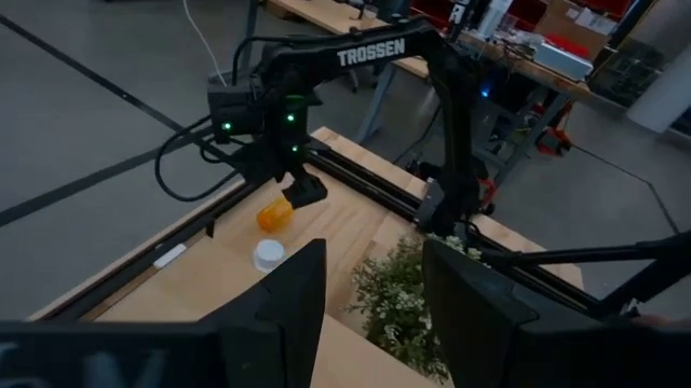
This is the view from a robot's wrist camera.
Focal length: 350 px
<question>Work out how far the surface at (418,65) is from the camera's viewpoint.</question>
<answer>Around 216.1 cm.</answer>
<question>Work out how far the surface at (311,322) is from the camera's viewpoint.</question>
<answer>Around 8.0 cm.</answer>
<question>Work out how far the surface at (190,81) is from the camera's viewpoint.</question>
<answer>Around 270.5 cm.</answer>
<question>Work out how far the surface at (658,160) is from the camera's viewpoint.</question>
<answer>Around 485.6 cm.</answer>
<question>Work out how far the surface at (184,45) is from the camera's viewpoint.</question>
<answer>Around 313.1 cm.</answer>
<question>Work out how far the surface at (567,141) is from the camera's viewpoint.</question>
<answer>Around 391.3 cm.</answer>
